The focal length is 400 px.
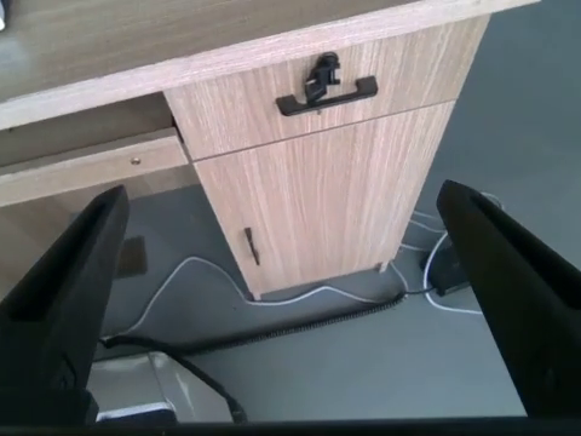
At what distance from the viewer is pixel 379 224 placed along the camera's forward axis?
0.729m

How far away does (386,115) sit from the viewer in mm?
482

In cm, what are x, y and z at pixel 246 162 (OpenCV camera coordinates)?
(-5.6, -6.9, 48.9)

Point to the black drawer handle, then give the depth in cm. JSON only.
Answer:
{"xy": [341, 98], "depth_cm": 41.6}

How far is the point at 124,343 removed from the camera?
89.9 cm

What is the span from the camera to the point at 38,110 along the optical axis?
0.334 m

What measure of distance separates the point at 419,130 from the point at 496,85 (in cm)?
103.4

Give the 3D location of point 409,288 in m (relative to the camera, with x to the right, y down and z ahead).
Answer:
(0.284, 0.170, 0.988)

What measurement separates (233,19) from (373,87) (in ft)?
0.522

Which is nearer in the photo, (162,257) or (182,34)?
(182,34)

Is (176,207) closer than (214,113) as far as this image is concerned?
No

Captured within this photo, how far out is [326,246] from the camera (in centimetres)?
75.0

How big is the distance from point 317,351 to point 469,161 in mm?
720

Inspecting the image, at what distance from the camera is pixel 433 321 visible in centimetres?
94.7

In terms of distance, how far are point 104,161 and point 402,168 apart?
0.405m

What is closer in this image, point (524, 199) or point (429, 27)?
point (429, 27)

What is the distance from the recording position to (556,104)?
1311mm

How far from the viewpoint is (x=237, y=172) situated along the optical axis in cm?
50.2
